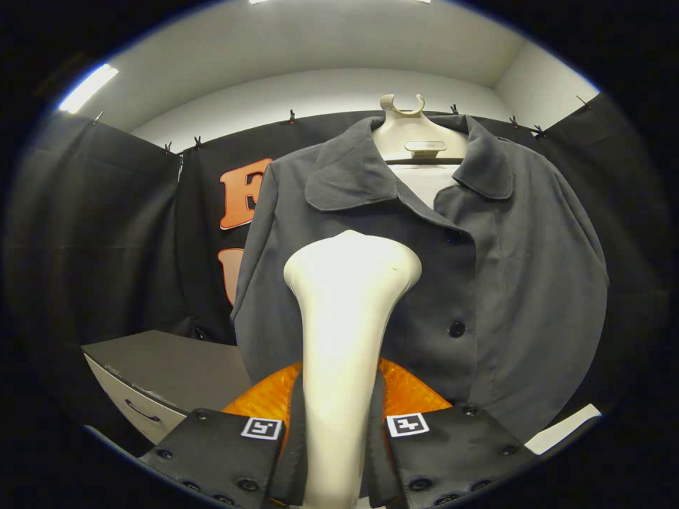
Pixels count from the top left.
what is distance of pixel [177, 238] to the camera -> roughly 90.9 cm
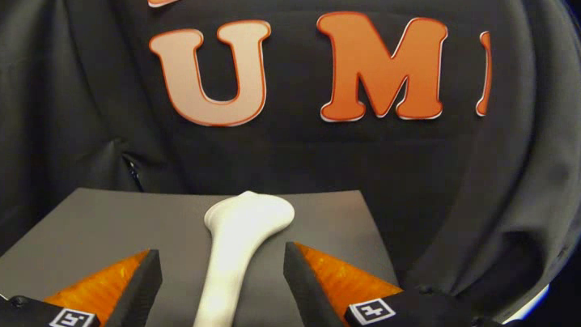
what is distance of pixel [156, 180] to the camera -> roughly 82.4 cm
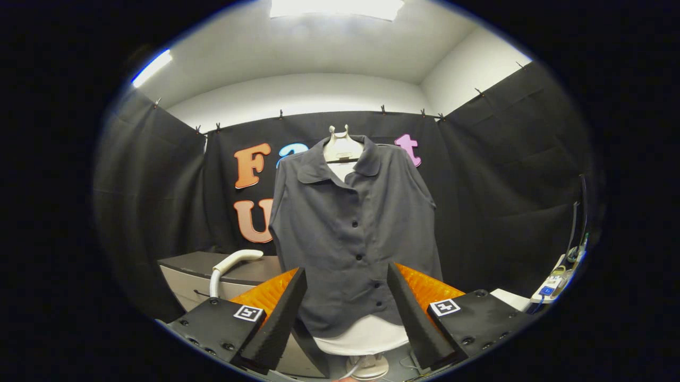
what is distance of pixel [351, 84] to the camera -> roughly 176.8 cm
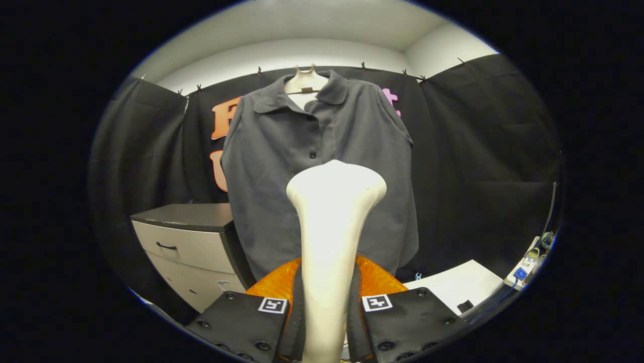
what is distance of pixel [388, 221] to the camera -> roughly 30.9 cm
